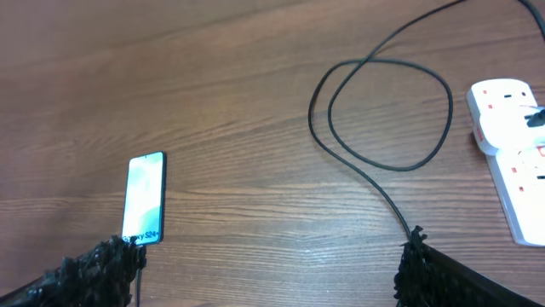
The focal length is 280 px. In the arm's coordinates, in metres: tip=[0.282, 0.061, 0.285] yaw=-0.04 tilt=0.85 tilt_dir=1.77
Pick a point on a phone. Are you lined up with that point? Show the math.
Phone: pixel (145, 195)
Going straight down, the gripper lands at: (329, 263)
Error right in the image ≈ -0.300 m
Error up in the image ≈ 0.104 m
Image right, in the arm's axes = (cos(yaw), sin(yaw)) = (cos(-0.04), sin(-0.04)) = (0.999, -0.040)
Image up, in the arm's axes = (-sin(yaw), cos(yaw)) = (0.040, 0.999)
Move = error right × image right + error up × image up = -0.300 × (0.999, -0.040) + 0.104 × (0.040, 0.999) = (-0.296, 0.116) m
Goal = tip + move = (0.282, 0.061) + (-0.296, 0.116) = (-0.014, 0.177) m
Length of the move = √((-0.296)² + 0.116²) = 0.318 m
Lined up (within 0.02 m)? 0.318 ≥ 0.02, so no
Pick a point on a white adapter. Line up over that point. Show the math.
White adapter: pixel (502, 103)
Going straight down, the gripper lands at: (329, 263)
Error right in the image ≈ 0.231 m
Error up in the image ≈ 0.188 m
Image right, in the arm's axes = (cos(yaw), sin(yaw)) = (cos(-0.04), sin(-0.04)) = (0.999, -0.040)
Image up, in the arm's axes = (-sin(yaw), cos(yaw)) = (0.040, 0.999)
Move = error right × image right + error up × image up = 0.231 × (0.999, -0.040) + 0.188 × (0.040, 0.999) = (0.238, 0.179) m
Goal = tip + move = (0.282, 0.061) + (0.238, 0.179) = (0.520, 0.240) m
Length of the move = √(0.238² + 0.179²) = 0.298 m
Lined up already (within 0.02 m)? 0.298 ≥ 0.02, so no
